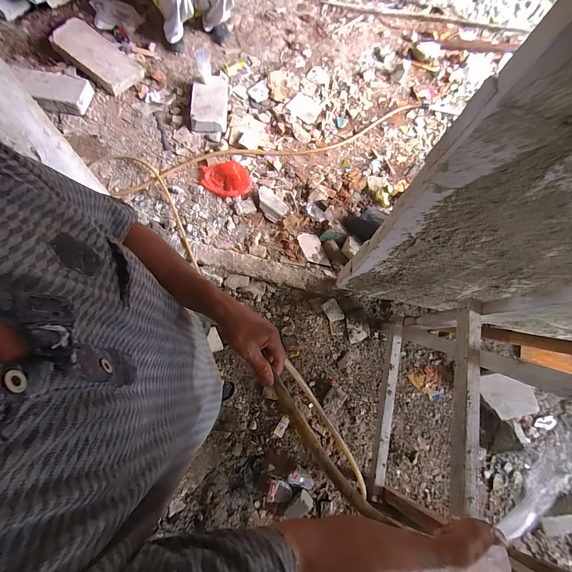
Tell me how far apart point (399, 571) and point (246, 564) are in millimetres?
157

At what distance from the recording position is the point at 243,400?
1258 millimetres

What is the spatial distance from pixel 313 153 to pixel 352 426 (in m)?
1.497

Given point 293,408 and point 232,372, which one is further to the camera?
point 232,372

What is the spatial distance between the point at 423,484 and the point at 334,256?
1068 mm

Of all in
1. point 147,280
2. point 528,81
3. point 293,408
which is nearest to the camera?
point 147,280

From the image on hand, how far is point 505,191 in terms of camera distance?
640 mm

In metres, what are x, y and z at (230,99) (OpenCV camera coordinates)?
(-0.355, -1.183, 1.835)

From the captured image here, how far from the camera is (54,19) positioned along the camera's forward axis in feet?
5.618

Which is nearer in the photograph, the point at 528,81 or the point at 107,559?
the point at 107,559

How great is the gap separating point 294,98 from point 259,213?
34.51 inches

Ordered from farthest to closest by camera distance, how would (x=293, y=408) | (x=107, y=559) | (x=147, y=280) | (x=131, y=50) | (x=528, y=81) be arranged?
(x=131, y=50) → (x=528, y=81) → (x=293, y=408) → (x=147, y=280) → (x=107, y=559)

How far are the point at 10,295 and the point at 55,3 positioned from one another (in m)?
2.627

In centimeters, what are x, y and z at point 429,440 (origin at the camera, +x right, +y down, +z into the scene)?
(61.8, 66.8, 124.0)

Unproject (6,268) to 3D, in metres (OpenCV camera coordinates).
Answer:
(-0.176, -0.011, 0.182)

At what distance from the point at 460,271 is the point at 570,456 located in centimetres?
105.2

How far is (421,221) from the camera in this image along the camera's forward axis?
2.620 feet

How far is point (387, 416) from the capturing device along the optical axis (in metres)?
1.063

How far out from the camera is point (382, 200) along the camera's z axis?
5.346 ft

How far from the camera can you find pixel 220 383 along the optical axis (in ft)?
2.194

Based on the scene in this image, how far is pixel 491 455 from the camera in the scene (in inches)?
47.61

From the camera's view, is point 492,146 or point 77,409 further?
point 492,146

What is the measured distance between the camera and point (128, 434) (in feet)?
0.786
